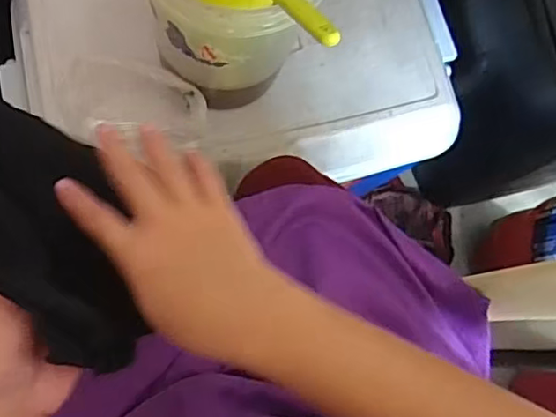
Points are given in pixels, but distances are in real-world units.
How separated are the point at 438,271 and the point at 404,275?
0.081ft

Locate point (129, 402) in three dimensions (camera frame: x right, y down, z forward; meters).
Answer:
(-0.108, 0.139, 0.423)

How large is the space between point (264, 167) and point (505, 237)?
0.50 meters

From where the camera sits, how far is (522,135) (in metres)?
0.72

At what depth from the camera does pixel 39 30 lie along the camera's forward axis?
63.0cm

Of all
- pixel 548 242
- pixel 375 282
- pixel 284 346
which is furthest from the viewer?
pixel 548 242

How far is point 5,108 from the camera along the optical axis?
1.220 ft

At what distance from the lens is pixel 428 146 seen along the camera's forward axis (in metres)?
0.71

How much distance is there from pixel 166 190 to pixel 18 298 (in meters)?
0.10

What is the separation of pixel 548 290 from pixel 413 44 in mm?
359

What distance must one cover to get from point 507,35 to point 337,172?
0.796 ft

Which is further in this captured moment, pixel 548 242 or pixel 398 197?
pixel 398 197

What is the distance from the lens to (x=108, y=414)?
16.52 inches

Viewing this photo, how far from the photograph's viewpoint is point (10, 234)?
29.3 centimetres

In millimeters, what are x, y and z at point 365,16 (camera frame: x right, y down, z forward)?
(98, -223, 690)

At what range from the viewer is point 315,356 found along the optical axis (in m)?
0.30

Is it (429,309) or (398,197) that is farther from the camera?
(398,197)

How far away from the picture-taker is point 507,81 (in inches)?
28.51

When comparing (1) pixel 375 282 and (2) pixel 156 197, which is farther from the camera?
(1) pixel 375 282

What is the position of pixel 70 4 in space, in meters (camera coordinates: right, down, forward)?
(-0.241, -0.237, 0.644)

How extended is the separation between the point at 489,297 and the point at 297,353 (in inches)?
8.28

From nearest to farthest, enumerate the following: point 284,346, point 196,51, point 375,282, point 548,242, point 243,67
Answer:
point 284,346 < point 375,282 < point 196,51 < point 243,67 < point 548,242

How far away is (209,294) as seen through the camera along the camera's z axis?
12.03 inches
